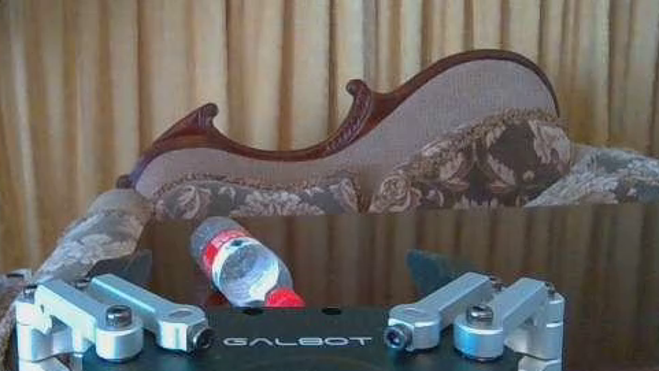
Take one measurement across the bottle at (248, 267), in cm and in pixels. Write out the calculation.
True span ≈ 6.8 cm
Endpoints: (222, 294), (268, 248)
Span in the image = √((268 - 222)² + (294 - 248)²) = 65 px
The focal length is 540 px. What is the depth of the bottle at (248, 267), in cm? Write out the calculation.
Depth = focal length × true span / span in the image = 540 × 6.8 / 65 = 56.5 cm
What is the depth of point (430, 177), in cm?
180.1
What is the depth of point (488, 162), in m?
1.804
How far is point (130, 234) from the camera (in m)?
1.501
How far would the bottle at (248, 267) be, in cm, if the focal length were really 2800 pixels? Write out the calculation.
Depth = focal length × true span / span in the image = 2800 × 6.8 / 65 = 292.9 cm
